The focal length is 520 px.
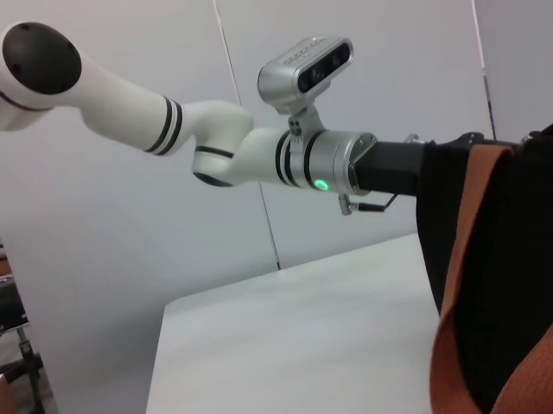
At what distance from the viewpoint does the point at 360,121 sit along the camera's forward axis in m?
0.863

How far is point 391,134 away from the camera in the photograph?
0.874 metres

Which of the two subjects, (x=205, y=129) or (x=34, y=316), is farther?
(x=34, y=316)

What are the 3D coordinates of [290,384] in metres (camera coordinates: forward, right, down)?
(0.477, 0.007, 0.160)

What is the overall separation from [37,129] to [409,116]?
1.908 feet

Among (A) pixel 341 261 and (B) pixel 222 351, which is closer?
(B) pixel 222 351

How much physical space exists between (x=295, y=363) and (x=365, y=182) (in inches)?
7.65

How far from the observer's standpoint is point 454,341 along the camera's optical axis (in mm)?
317

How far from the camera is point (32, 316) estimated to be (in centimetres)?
81.4

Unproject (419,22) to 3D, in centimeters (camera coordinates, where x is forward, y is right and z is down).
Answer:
(85.6, 22.2, -30.2)

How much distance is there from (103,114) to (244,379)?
0.924 feet

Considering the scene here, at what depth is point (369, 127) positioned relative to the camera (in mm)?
866

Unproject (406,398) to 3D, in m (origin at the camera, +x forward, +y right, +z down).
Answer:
(0.415, 0.098, 0.150)

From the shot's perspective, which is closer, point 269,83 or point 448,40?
point 269,83

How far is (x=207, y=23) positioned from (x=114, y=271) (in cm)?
41.0

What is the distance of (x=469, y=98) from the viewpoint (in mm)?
888

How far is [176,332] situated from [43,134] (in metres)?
0.363

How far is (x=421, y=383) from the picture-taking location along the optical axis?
17.04 inches

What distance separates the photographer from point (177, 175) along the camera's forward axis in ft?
2.708

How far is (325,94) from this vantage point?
846mm

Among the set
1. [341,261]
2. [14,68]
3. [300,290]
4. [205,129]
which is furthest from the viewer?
[341,261]

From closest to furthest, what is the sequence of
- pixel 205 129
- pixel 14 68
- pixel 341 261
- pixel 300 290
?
1. pixel 14 68
2. pixel 205 129
3. pixel 300 290
4. pixel 341 261

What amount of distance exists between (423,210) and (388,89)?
0.553 metres
